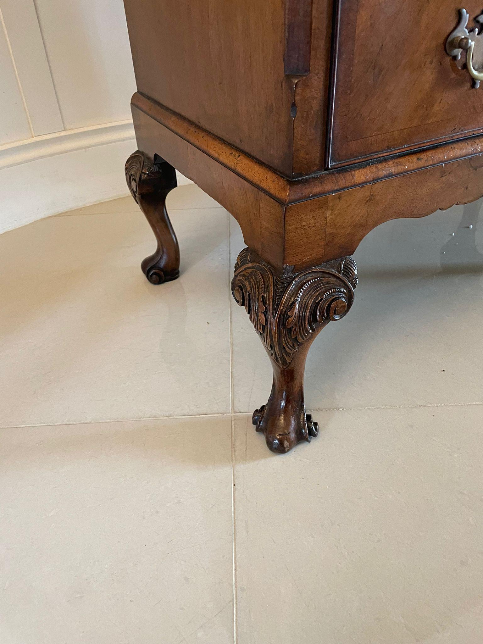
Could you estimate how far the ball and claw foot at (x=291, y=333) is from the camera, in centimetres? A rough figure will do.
Somewhere near 78 cm.

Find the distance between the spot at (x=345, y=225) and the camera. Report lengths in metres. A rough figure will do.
It's about 0.76 m away.

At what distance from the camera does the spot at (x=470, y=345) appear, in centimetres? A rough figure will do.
About 98 cm from the camera.

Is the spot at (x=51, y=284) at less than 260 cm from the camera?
yes

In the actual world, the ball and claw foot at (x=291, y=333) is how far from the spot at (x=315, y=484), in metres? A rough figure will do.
Looks like 0.16 m.

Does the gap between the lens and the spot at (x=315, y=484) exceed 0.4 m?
yes

